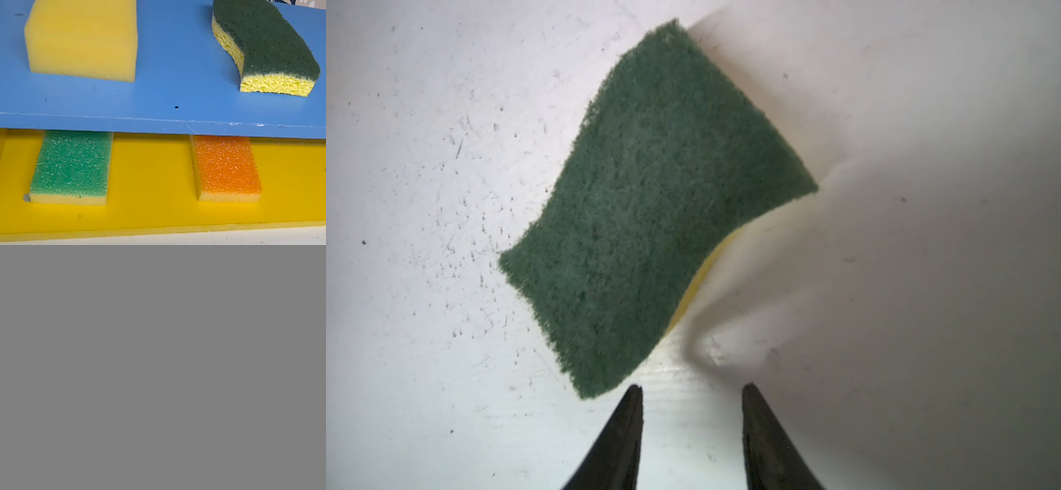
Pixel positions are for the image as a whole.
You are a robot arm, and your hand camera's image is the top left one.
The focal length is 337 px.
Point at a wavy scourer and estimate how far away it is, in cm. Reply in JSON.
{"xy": [263, 45], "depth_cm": 26.8}
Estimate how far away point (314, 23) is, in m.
0.379
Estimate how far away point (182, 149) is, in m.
0.399
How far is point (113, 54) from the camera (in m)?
0.229
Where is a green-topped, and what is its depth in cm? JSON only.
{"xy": [71, 167], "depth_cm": 32.5}
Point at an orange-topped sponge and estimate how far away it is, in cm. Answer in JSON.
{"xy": [227, 167], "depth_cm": 37.1}
